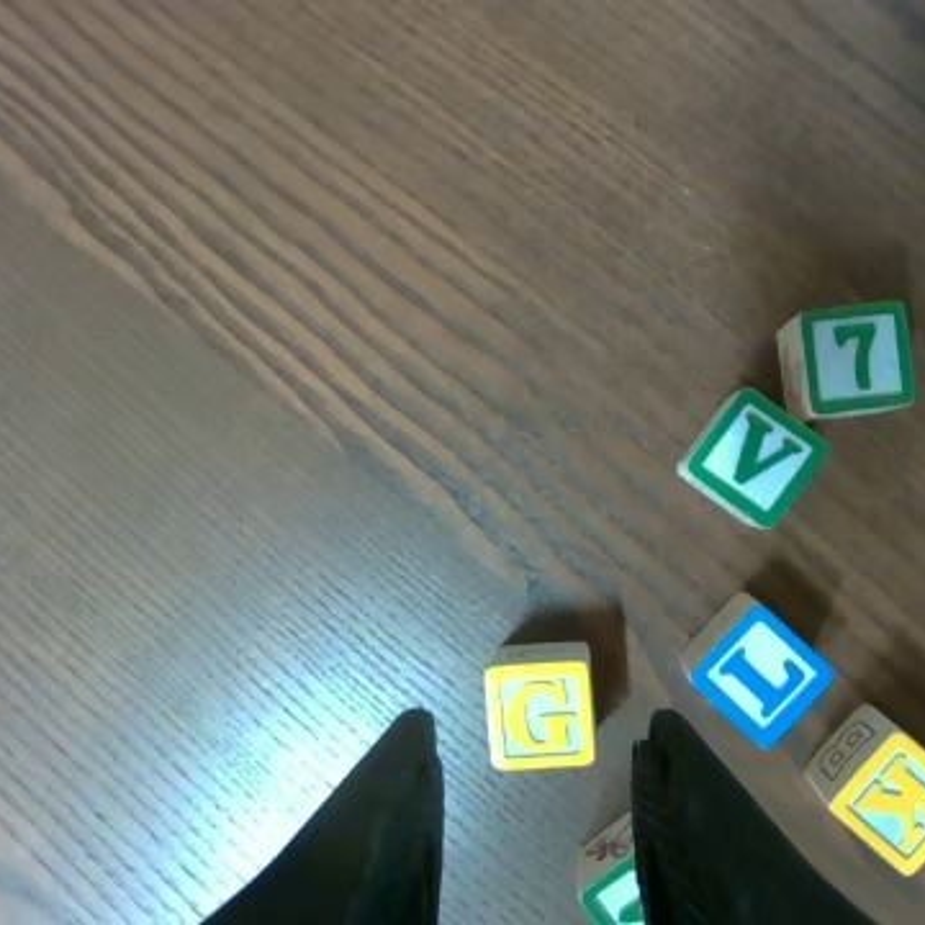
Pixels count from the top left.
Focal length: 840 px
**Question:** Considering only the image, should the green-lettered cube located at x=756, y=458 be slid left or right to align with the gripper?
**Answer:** left

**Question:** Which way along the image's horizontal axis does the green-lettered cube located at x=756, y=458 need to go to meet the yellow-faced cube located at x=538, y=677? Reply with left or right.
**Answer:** left

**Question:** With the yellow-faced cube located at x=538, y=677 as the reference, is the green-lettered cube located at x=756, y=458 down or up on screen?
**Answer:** up

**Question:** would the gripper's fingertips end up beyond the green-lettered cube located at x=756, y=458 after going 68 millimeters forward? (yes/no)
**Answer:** no

